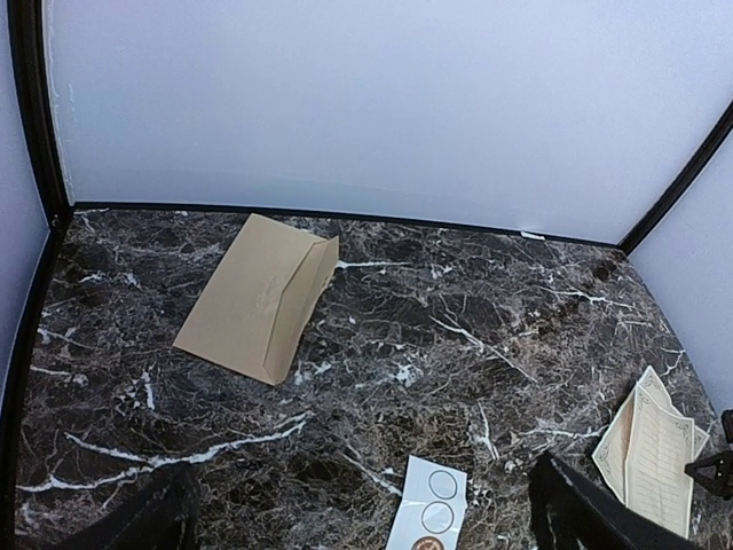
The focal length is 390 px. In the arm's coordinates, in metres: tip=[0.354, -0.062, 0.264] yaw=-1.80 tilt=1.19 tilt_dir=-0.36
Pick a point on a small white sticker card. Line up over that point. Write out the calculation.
Small white sticker card: pixel (431, 512)
Spot straight below the gripper: (269, 542)
Offset right in the picture ~ 0.146 m
Offset up in the picture ~ 0.033 m
Picture right, in the arm's axes = (cos(yaw), sin(yaw)) = (cos(-1.80), sin(-1.80)) = (-0.227, -0.974)
Picture up, in the arm's axes = (-sin(yaw), cos(yaw)) = (0.974, -0.227)
Move = offset right * picture right + offset up * picture up = 0.146 * (-0.227, -0.974) + 0.033 * (0.974, -0.227) = (-0.001, -0.150) m
Goal = tip + move = (0.354, -0.062) + (-0.001, -0.150) = (0.353, -0.212) m
Distance to move = sqrt((-0.001)**2 + (-0.150)**2) = 0.150 m
Already lined up (within 0.02 m)? 0.150 >= 0.02, so no
